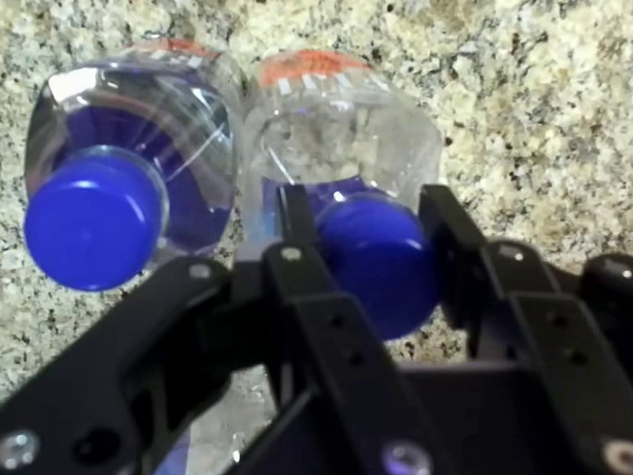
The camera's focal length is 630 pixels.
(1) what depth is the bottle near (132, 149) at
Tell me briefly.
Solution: Approximately 6.4 in.
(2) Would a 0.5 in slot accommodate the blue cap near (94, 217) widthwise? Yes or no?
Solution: no
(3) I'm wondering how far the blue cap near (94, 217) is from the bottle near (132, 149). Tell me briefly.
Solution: About 1.2 in, straight-line.
